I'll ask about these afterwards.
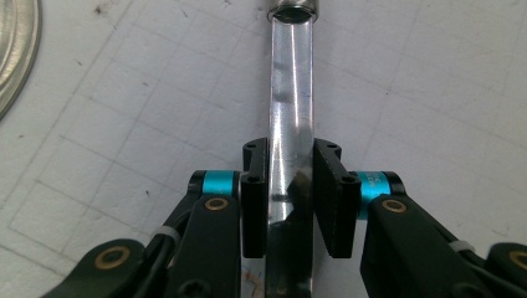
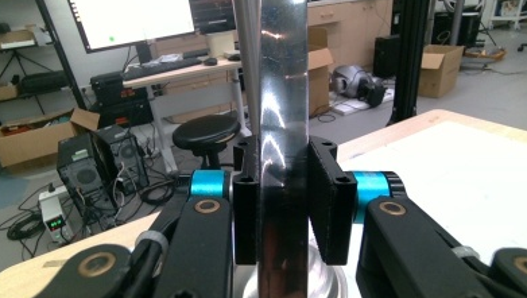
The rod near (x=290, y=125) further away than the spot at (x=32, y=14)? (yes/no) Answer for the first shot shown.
No
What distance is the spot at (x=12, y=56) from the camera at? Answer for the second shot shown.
Around 242.5 cm
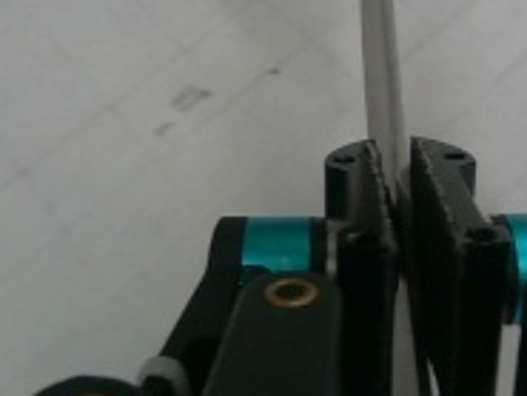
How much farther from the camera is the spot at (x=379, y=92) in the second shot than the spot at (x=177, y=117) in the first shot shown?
225.3 cm
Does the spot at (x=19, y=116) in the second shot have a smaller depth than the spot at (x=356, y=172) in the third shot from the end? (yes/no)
No
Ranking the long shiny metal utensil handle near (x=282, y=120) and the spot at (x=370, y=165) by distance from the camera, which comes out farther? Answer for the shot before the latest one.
The spot at (x=370, y=165)
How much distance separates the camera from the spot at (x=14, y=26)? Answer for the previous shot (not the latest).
Around 233.0 cm
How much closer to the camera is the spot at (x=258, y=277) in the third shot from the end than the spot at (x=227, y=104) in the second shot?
201.7 cm
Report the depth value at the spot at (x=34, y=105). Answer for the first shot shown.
Around 11.3 cm
